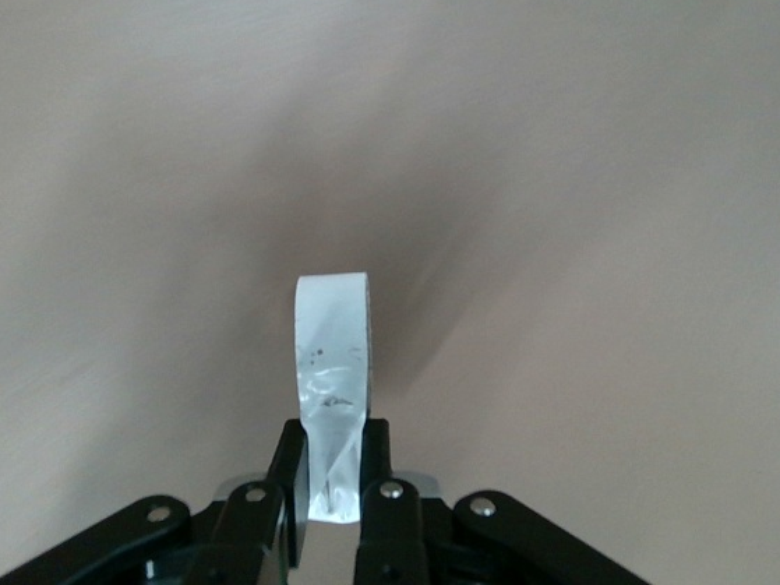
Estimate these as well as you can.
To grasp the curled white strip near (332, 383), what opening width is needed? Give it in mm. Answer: 19
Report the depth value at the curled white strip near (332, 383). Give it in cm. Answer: 14.6
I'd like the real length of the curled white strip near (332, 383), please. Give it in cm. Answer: 6.7
